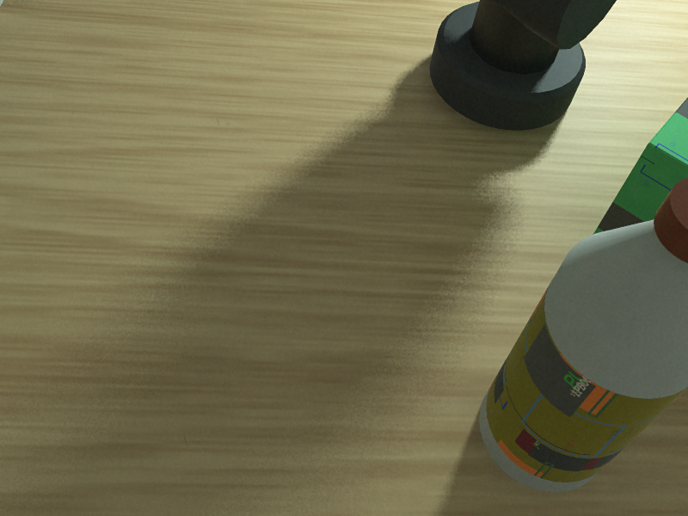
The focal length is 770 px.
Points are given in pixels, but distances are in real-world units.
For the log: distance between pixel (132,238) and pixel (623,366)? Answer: roughly 28.9 cm
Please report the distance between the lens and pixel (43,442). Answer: roughly 38.0 cm
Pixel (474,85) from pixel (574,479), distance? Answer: roughly 26.4 cm
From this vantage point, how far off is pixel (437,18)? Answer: roughly 60.6 cm
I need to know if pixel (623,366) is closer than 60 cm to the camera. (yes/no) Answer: yes
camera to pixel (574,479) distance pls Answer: roughly 37.8 cm
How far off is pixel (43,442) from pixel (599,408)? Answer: roughly 26.2 cm
